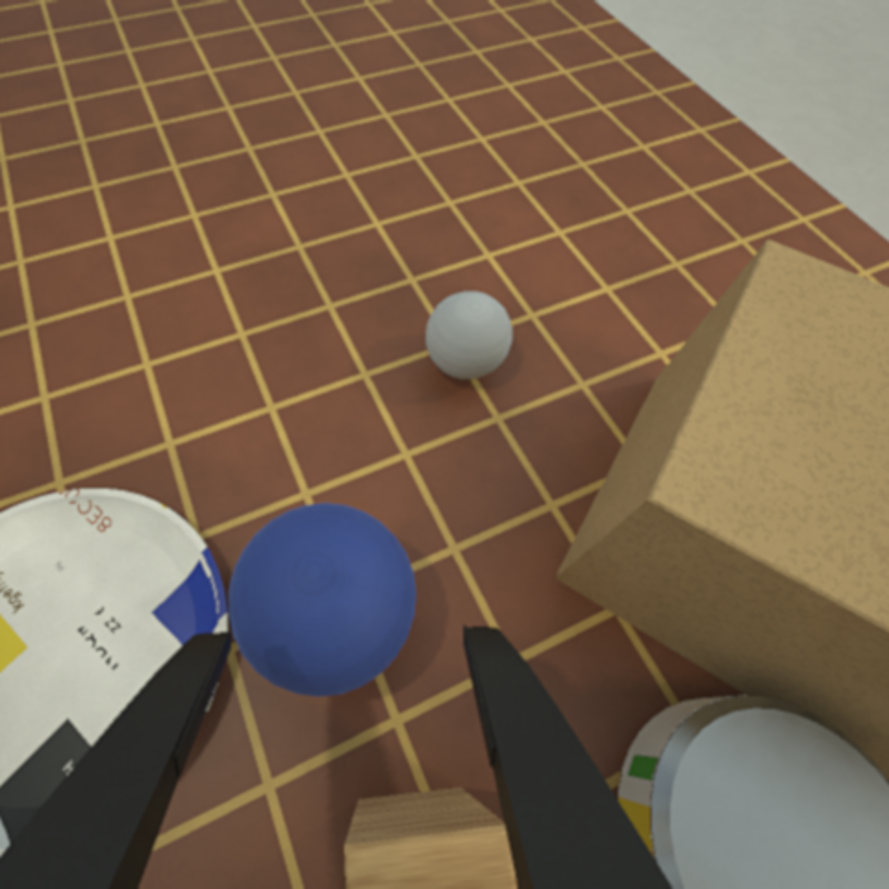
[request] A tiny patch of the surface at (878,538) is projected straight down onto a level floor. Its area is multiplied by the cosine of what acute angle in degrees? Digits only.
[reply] 0
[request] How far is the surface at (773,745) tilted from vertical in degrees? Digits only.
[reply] 90
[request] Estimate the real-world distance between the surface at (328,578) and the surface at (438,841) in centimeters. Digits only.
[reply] 7.2
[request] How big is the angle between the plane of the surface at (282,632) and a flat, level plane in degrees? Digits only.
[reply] 36
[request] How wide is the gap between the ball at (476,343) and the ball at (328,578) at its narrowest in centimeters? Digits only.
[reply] 9.0
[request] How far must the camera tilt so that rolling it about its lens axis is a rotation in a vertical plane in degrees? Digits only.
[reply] 62
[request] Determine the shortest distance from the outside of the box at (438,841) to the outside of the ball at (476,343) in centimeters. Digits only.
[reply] 17.2
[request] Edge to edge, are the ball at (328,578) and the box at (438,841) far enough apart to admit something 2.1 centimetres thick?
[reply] Yes
